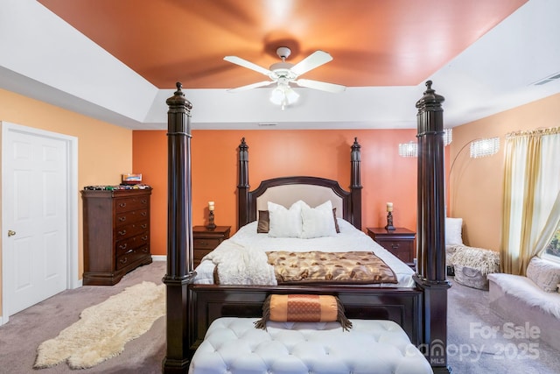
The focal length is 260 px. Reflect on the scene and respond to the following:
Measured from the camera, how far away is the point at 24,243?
2988 millimetres

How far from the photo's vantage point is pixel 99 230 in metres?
3.70

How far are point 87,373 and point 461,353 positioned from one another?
3.06 metres

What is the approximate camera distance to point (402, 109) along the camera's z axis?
3865 mm

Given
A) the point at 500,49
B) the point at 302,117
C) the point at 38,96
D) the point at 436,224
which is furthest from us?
the point at 302,117

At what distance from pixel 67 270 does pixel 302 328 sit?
11.5 feet

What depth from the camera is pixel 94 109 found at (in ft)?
11.1

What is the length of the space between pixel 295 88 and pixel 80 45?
8.00 feet

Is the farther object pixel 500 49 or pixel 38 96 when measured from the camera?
pixel 38 96

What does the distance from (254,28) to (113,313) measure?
326 cm

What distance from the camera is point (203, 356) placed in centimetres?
154

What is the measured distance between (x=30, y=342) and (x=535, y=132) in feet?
18.4

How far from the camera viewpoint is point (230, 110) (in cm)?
395

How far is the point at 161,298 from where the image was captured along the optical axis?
324cm

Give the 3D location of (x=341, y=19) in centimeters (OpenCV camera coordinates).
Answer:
(49, -134, 208)

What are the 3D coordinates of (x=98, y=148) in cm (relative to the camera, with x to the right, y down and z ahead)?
(-278, -59, 397)

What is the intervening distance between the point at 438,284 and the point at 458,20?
2.06 meters

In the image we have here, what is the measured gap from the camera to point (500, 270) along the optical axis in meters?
3.34

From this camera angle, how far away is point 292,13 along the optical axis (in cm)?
200

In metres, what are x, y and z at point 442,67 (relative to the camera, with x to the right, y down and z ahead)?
(1.85, -1.37, 2.96)

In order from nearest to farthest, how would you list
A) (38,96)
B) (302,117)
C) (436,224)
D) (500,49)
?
(436,224) → (500,49) → (38,96) → (302,117)

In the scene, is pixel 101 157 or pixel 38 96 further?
pixel 101 157
